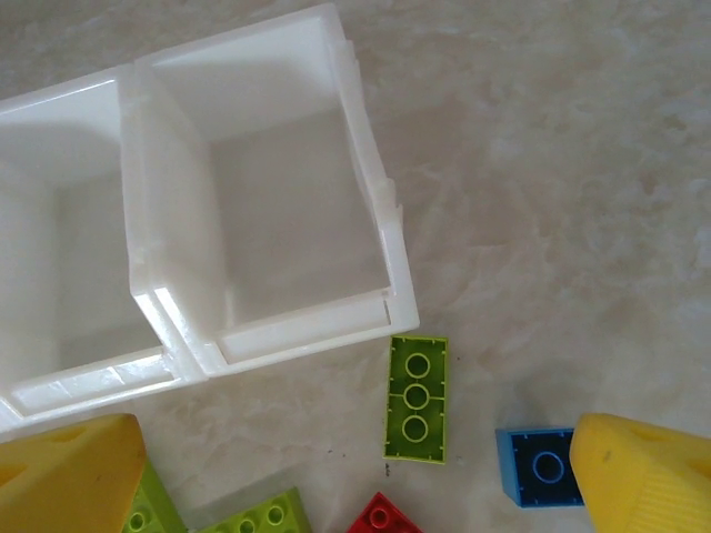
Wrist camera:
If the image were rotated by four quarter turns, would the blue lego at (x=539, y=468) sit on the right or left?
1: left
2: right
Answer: 2
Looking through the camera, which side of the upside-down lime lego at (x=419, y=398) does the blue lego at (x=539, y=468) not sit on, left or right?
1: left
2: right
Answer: 1
